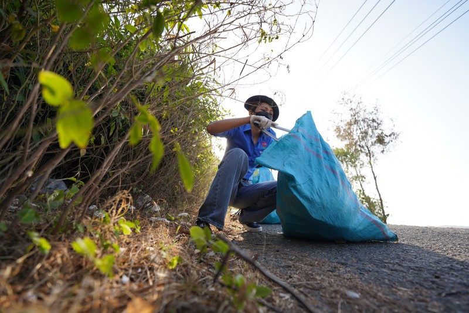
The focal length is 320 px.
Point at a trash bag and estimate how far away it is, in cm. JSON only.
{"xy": [318, 190], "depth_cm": 191.0}
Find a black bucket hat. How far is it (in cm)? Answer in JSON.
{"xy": [261, 100], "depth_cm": 261.9}
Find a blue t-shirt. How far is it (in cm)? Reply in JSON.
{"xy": [247, 143], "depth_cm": 253.7}
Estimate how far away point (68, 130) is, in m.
0.724
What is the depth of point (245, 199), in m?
2.458
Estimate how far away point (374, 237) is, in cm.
200.1
